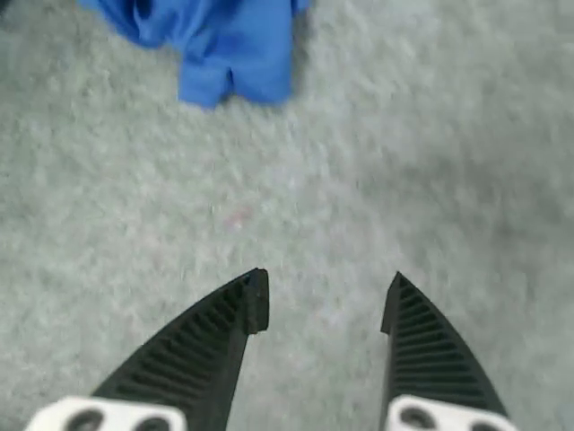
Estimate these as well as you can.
Now determine: the spot at pixel (116, 413) or the spot at pixel (541, 143), which is farther from the camera? Answer: The spot at pixel (541, 143) is deeper.
Is it the spot at pixel (498, 338) or the spot at pixel (154, 15) that's closer to the camera? Answer: That would be the spot at pixel (154, 15).
Depth to the spot at pixel (473, 115), please. Answer: 20.2 centimeters from the camera.
